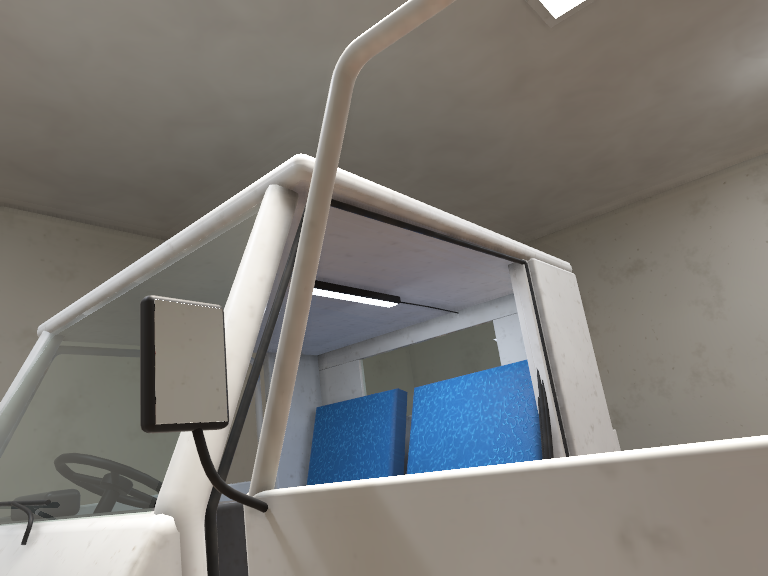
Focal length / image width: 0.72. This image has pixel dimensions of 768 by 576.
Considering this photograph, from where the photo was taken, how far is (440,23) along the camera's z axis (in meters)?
2.258

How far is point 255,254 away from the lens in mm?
1015

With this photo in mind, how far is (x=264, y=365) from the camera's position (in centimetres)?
261.4

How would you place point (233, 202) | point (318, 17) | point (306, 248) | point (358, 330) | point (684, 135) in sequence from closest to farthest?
point (306, 248), point (233, 202), point (318, 17), point (358, 330), point (684, 135)

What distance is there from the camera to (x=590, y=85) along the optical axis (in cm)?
279.9

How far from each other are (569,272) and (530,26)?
43.43 inches

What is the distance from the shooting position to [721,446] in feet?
1.351

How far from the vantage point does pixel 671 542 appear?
0.421 metres

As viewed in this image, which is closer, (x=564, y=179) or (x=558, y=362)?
(x=558, y=362)

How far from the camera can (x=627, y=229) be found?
435.7 centimetres

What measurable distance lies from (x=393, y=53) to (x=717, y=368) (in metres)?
3.092

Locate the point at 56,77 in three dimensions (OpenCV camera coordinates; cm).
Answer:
(-133.2, -85.6, 226.7)

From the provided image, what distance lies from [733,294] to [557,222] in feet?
4.435

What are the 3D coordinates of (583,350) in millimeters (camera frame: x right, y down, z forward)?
(669, 210, 1870)

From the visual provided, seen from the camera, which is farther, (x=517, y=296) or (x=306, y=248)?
(x=517, y=296)

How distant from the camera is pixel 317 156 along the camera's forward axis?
743 millimetres

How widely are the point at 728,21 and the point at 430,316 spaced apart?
1868 mm

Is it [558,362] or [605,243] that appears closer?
[558,362]

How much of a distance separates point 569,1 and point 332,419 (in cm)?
202.8

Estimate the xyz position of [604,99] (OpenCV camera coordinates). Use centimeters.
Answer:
(116.1, -99.3, 293.4)

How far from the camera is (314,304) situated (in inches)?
76.65

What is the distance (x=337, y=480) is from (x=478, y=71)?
6.375 ft

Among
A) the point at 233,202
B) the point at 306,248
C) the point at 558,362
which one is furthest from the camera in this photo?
the point at 558,362
